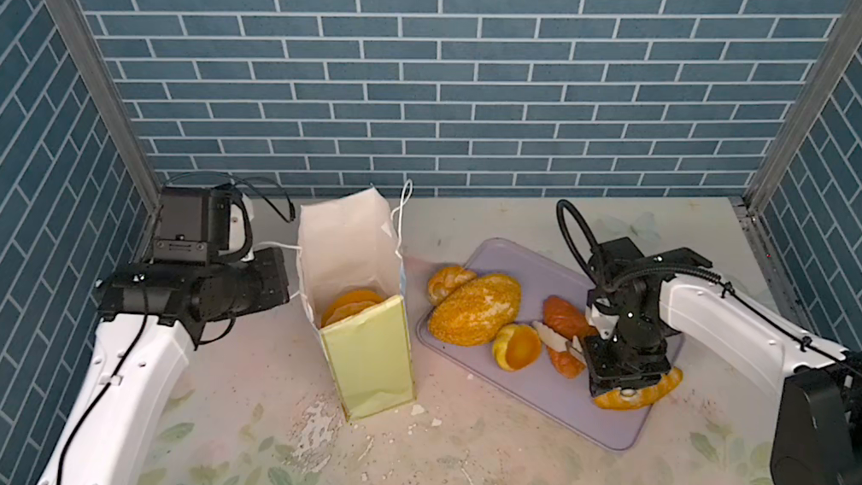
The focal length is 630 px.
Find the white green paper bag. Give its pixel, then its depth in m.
(350, 242), 0.932 m
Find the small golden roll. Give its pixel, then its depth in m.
(442, 283), 1.043 m
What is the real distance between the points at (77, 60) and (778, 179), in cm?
127.4
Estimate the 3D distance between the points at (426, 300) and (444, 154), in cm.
30.7
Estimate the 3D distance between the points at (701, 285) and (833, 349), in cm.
13.6
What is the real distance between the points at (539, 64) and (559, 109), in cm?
10.3
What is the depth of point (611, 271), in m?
0.783
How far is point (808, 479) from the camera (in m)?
0.494
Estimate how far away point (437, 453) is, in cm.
91.7
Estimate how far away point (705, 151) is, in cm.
119.5
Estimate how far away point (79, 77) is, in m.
1.031
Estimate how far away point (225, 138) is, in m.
1.183
